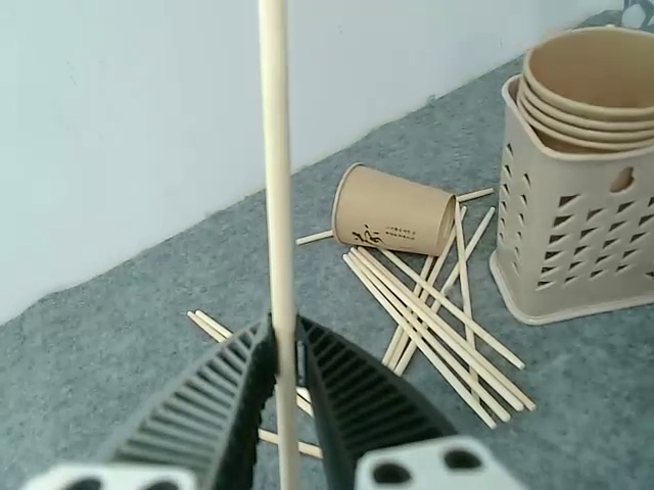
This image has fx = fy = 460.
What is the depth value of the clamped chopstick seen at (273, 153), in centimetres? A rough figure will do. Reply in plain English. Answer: About 11 centimeters from the camera.
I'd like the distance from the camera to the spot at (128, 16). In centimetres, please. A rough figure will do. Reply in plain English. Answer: Estimated at 43 centimeters.
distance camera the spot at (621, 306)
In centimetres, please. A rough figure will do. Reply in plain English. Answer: That's 31 centimeters.
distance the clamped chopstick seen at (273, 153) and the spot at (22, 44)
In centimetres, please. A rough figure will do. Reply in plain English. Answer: Somewhere around 42 centimeters.
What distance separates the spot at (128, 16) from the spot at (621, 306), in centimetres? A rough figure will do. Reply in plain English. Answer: It's about 48 centimeters.
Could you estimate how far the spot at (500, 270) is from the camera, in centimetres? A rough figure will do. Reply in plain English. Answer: Its depth is about 35 centimeters.
